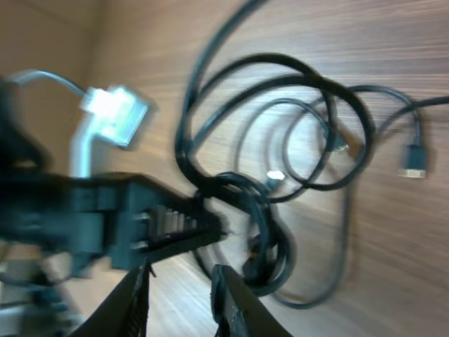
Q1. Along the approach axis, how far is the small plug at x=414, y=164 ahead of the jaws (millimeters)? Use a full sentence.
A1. To be level with the small plug at x=414, y=164, the gripper must still advance 166 mm.

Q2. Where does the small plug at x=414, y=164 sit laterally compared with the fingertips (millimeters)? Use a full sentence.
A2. To line the gripper up with the small plug at x=414, y=164, it needs to move 198 mm to the right.

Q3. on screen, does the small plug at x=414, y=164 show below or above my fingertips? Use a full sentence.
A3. The small plug at x=414, y=164 appears above the fingertips in the camera image.

